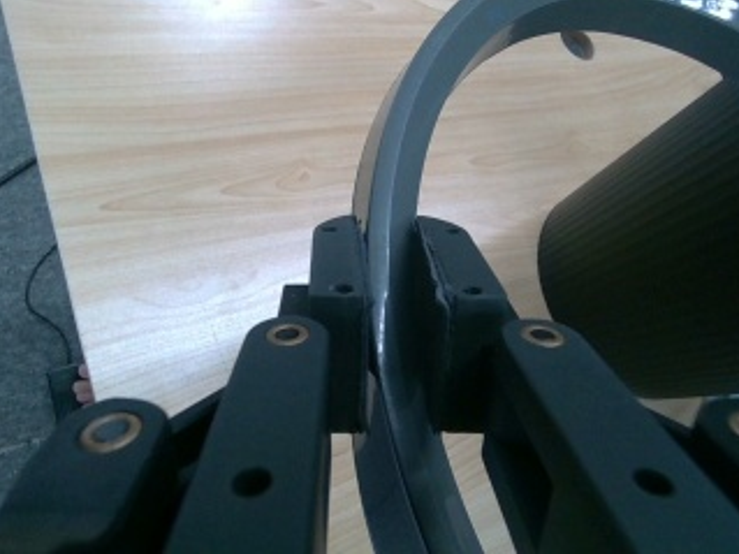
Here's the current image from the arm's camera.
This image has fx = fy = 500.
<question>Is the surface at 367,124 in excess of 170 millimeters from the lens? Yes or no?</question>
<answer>Yes</answer>
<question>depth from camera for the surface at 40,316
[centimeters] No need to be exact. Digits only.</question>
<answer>81</answer>
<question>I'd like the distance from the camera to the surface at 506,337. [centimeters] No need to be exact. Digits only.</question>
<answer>8</answer>
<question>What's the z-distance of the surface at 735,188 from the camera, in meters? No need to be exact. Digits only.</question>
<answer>0.28</answer>
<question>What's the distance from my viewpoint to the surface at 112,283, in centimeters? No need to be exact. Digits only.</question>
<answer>29</answer>
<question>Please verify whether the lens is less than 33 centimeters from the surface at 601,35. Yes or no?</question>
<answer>No</answer>
